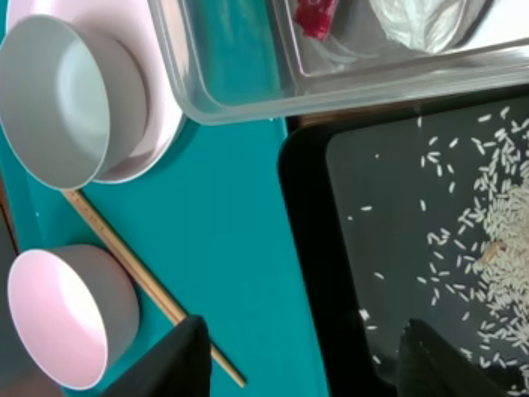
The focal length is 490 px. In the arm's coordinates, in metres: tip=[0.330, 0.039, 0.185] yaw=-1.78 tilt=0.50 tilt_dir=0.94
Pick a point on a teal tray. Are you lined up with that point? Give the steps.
Teal tray: pixel (197, 214)
Going straight down, the gripper lands at: (459, 159)
Error right in the picture ~ -0.182 m
Error up in the picture ~ -0.062 m
Picture right, in the arm's axes = (cos(yaw), sin(yaw)) = (cos(-1.78), sin(-1.78)) = (-0.208, -0.978)
Picture up, in the arm's axes = (-sin(yaw), cos(yaw)) = (0.978, -0.208)
Move = error right * picture right + error up * picture up = -0.182 * (-0.208, -0.978) + (-0.062) * (0.978, -0.208) = (-0.023, 0.191) m
New position = tip + move = (0.330, 0.039) + (-0.023, 0.191) = (0.307, 0.230) m
Length of the move = sqrt((-0.023)**2 + 0.191**2) = 0.192 m
Lined up (within 0.02 m)? 0.192 >= 0.02, so no
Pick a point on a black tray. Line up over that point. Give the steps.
Black tray: pixel (337, 159)
Going straight down, the gripper lands at: (459, 159)
Error right in the picture ~ -0.071 m
Error up in the picture ~ -0.008 m
Picture right, in the arm's axes = (cos(yaw), sin(yaw)) = (cos(-1.78), sin(-1.78)) = (-0.208, -0.978)
Picture up, in the arm's axes = (-sin(yaw), cos(yaw)) = (0.978, -0.208)
Move = error right * picture right + error up * picture up = -0.071 * (-0.208, -0.978) + (-0.008) * (0.978, -0.208) = (0.007, 0.071) m
New position = tip + move = (0.330, 0.039) + (0.007, 0.071) = (0.337, 0.110) m
Length of the move = sqrt(0.007**2 + 0.071**2) = 0.071 m
Lined up before moving (within 0.02 m)? 0.071 >= 0.02, so no
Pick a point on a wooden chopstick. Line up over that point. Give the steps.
Wooden chopstick: pixel (137, 271)
Going straight down, the gripper lands at: (459, 159)
Error right in the picture ~ -0.240 m
Error up in the picture ~ -0.117 m
Picture right, in the arm's axes = (cos(yaw), sin(yaw)) = (cos(-1.78), sin(-1.78)) = (-0.208, -0.978)
Picture up, in the arm's axes = (-sin(yaw), cos(yaw)) = (0.978, -0.208)
Move = error right * picture right + error up * picture up = -0.240 * (-0.208, -0.978) + (-0.117) * (0.978, -0.208) = (-0.065, 0.259) m
New position = tip + move = (0.330, 0.039) + (-0.065, 0.259) = (0.265, 0.298) m
Length of the move = sqrt((-0.065)**2 + 0.259**2) = 0.267 m
Lined up before moving (within 0.02 m)? 0.267 >= 0.02, so no
